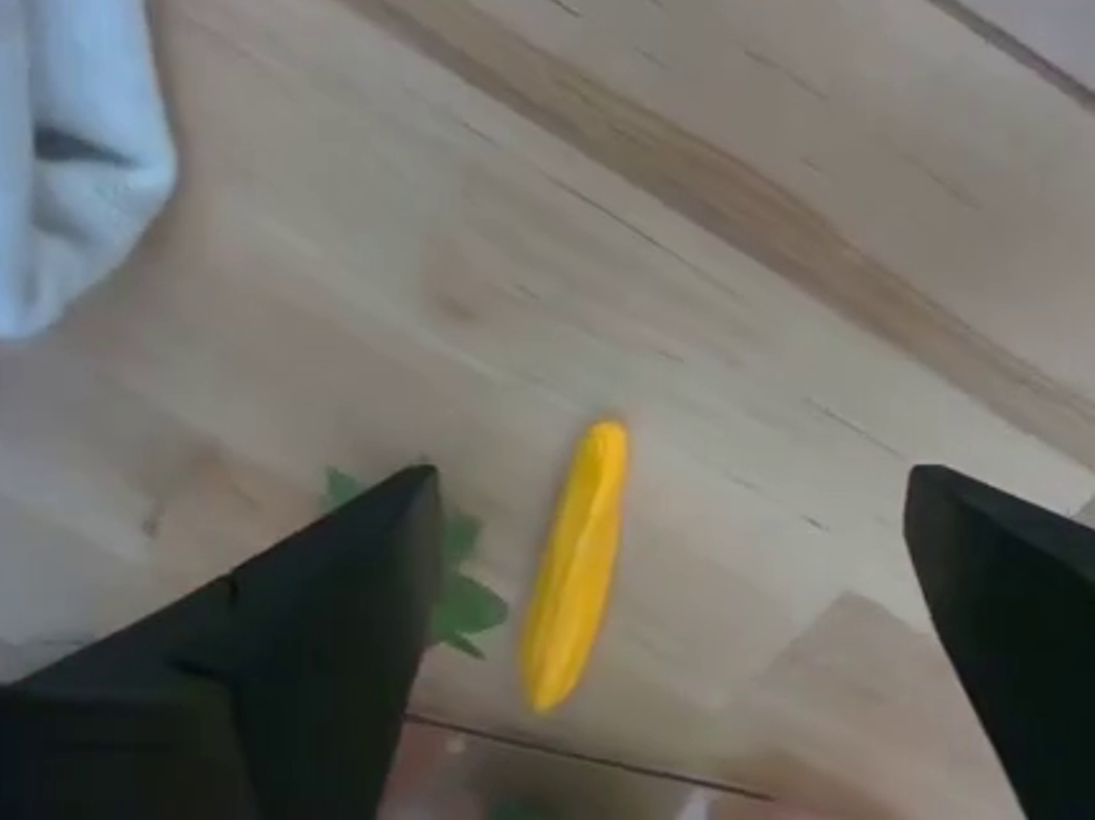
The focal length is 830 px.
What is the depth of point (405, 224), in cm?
13.7
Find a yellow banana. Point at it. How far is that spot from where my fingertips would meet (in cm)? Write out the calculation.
Where the fingertips would meet: at (701, 501), depth: about 10.9 cm
Yellow banana: at (580, 554), depth: about 15.2 cm
Forward = object depth - fingertip depth = 15.2 - 10.9 = 4.3 cm
Right of the fingertips: about -1.8 cm
Down from the fingertips: about 1.7 cm
Straight-line distance = sqrt(forward^2 + right^2 + down^2) = sqrt(4.3^2 + (-1.8)^2 + 1.7^2) = 5.0 cm
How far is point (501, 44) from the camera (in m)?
0.122
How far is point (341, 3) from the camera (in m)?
0.123
